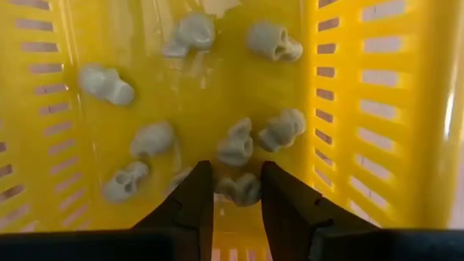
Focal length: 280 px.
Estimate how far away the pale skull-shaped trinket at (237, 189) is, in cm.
11.0
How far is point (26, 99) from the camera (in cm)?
8.2
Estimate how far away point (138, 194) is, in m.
0.111
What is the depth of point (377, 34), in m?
0.061
